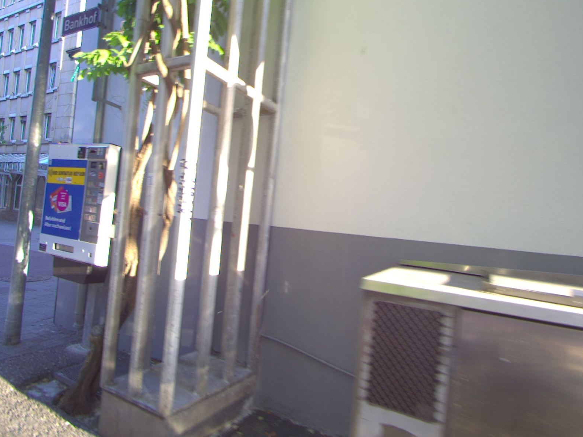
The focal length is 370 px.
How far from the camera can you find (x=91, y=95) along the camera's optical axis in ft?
11.9

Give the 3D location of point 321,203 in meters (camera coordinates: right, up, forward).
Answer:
(0.22, 0.10, 2.68)

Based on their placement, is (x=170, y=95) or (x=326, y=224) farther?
(x=326, y=224)

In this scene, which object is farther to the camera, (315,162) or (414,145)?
(315,162)

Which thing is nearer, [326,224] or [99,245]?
[326,224]

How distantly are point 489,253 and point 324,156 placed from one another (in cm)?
125

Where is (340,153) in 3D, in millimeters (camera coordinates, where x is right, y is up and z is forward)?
(356, 451, 2642)

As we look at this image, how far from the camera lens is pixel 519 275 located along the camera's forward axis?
2.06 metres

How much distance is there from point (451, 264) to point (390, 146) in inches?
33.5

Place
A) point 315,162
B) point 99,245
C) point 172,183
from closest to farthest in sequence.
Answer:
point 172,183, point 315,162, point 99,245

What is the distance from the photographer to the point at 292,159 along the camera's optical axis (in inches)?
112

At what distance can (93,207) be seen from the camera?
318 cm

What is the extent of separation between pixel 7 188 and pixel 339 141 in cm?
3016

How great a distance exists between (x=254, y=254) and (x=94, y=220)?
1.46 meters

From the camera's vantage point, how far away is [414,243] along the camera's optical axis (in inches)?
91.7

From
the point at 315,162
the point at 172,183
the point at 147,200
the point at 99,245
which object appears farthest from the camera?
the point at 99,245

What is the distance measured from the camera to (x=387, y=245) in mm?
2425

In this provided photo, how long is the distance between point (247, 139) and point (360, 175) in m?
0.83

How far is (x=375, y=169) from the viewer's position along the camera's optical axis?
2517 millimetres

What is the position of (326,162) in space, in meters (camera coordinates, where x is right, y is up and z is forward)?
(0.26, 0.40, 2.70)

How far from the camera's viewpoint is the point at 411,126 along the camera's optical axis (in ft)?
7.90

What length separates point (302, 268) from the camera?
8.83 feet

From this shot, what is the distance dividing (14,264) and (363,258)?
961 cm
